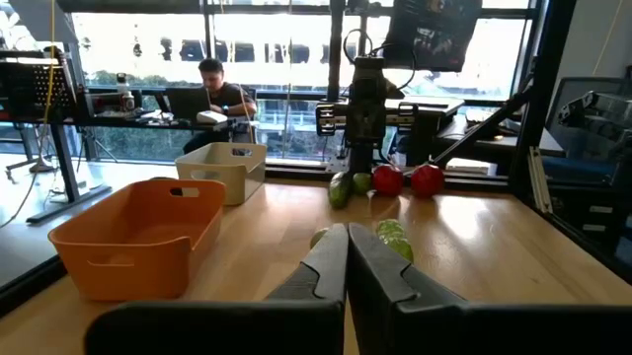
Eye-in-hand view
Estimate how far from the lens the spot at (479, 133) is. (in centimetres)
approximately 68.6 centimetres
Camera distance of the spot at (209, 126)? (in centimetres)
approximately 195.7 centimetres
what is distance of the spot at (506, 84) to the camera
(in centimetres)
approximately 306.9 centimetres
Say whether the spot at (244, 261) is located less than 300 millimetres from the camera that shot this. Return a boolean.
false
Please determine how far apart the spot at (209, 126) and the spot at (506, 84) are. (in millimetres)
approximately 2783 millimetres
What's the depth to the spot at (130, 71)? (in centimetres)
approximately 317.9 centimetres
